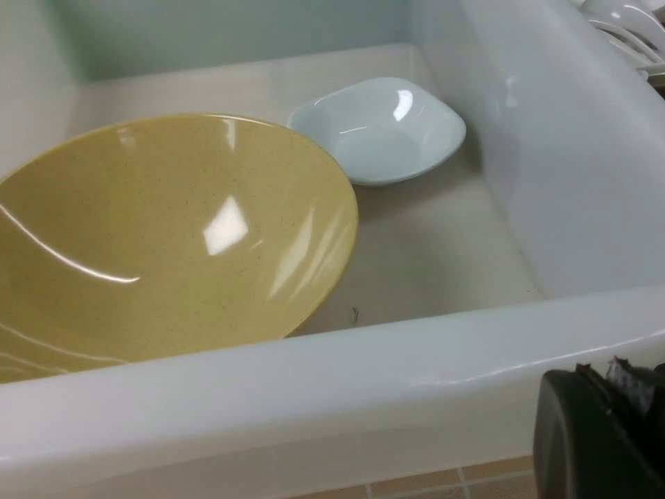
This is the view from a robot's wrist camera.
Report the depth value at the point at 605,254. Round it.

31 centimeters

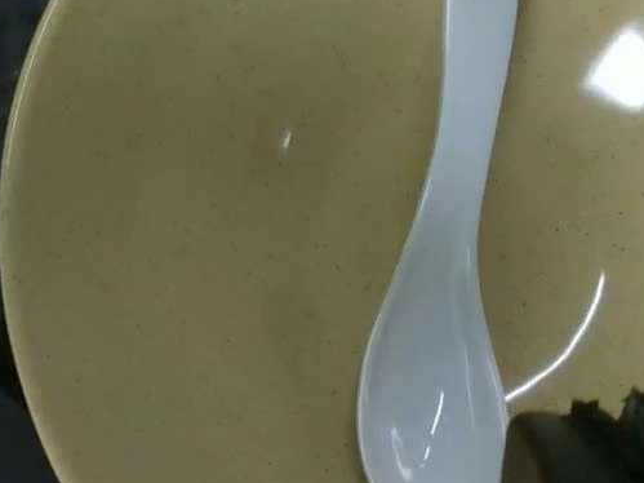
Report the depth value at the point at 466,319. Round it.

30 centimeters

